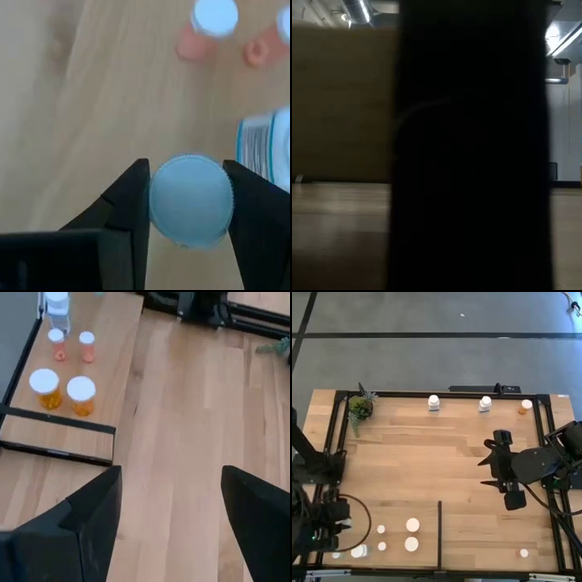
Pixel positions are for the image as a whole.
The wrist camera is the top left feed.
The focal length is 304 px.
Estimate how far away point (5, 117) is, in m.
0.250
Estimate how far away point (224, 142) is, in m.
0.232
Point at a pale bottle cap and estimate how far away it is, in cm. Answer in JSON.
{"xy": [190, 199], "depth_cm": 9.1}
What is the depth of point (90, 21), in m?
0.223
